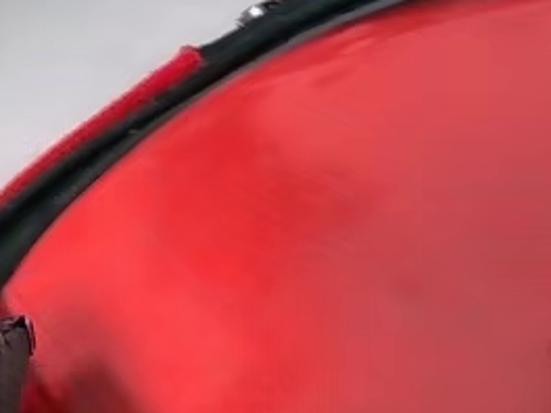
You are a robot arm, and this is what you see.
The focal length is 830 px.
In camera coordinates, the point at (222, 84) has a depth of 0.14 m.
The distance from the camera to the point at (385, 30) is 0.14 m.
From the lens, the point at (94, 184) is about 0.12 m away.
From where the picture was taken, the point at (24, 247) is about 0.12 m away.
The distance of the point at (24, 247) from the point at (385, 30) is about 0.07 m.
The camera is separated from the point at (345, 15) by 0.15 m.
